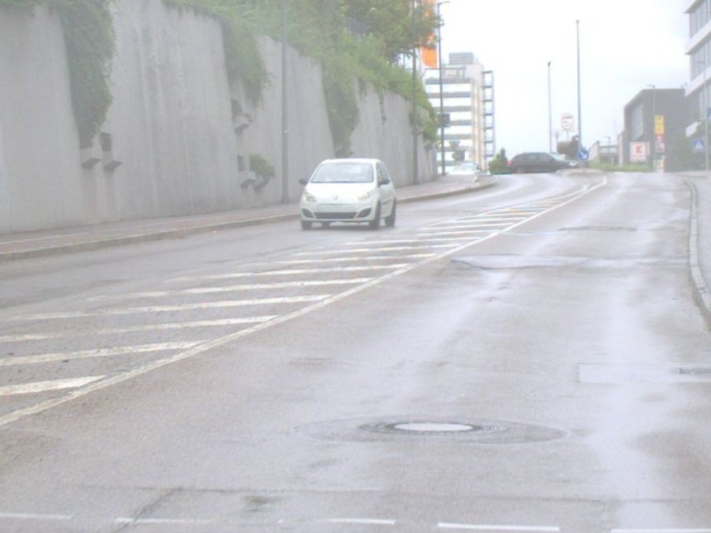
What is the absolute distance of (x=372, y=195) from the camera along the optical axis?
58.7 meters

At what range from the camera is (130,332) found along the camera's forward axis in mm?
25471

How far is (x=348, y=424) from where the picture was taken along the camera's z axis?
1666 cm

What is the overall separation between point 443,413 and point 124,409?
83.7 inches

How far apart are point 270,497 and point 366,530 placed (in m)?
1.44

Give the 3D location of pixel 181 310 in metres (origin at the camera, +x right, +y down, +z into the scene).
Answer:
(-1.80, 0.45, 29.27)

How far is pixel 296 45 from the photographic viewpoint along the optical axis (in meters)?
76.7

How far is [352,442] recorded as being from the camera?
628 inches

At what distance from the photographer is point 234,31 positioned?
69.6 meters

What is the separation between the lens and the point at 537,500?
13.1 meters

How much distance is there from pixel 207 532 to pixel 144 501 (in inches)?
38.6

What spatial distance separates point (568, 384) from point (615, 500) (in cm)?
661

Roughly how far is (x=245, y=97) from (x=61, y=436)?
5423cm

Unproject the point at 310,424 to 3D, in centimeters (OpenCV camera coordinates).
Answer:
(-26, 92, 1656)

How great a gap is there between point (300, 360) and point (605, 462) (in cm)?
752

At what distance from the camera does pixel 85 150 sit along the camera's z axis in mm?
56046

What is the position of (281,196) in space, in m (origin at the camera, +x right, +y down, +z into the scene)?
(-1.92, -1.78, 72.66)

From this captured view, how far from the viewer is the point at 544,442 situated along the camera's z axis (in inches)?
632
